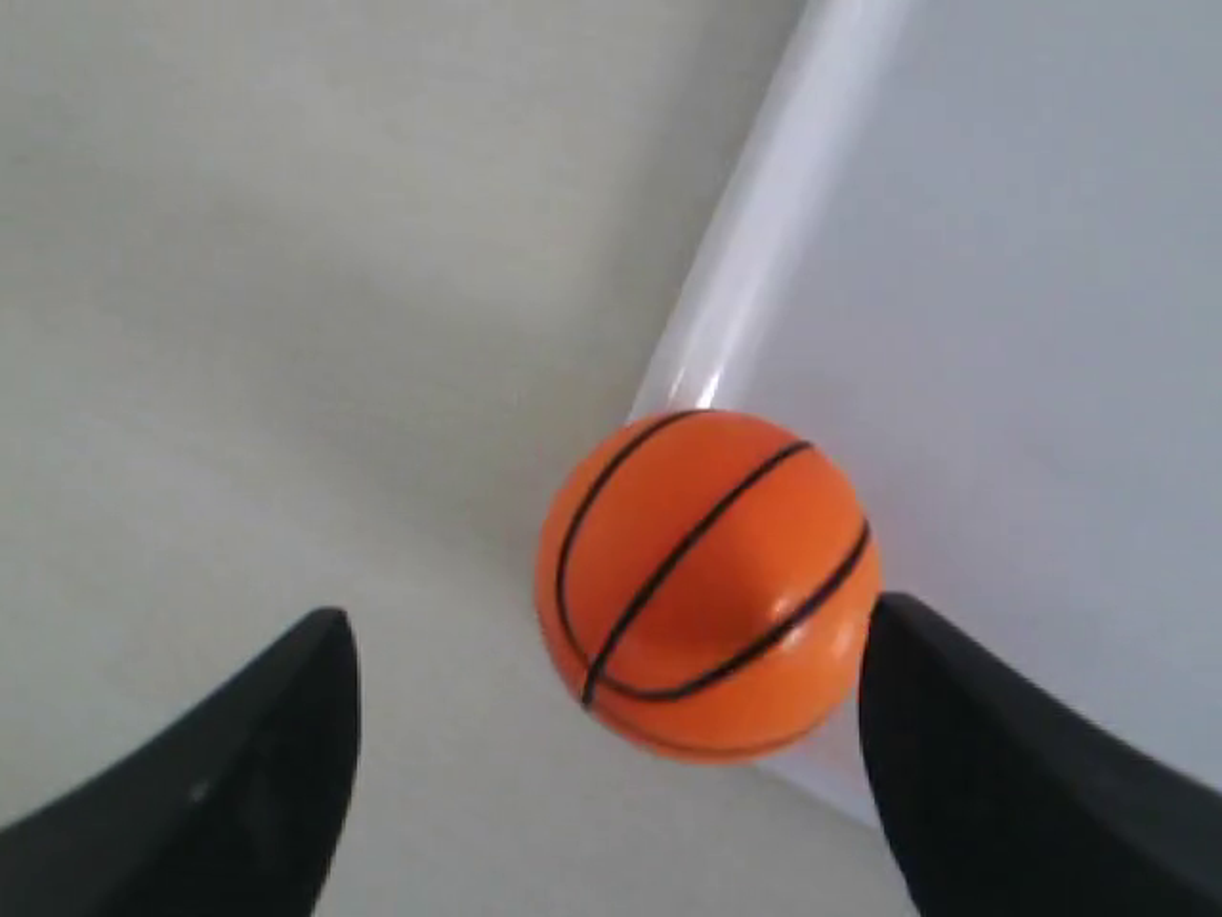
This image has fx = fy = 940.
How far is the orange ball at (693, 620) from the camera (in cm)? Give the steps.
Real size ≈ 5.6 cm
Opposite edges: (656, 752), (752, 417)
Size in pixels = √((752 − 656)² + (752 − 417)²) = 348 px
Depth = focal length × real size ÷ size in pixels = 940 × 5.6 ÷ 348 = 15.1 cm
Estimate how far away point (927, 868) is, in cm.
10.2
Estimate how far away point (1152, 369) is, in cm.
18.0
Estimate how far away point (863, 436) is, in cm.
19.2
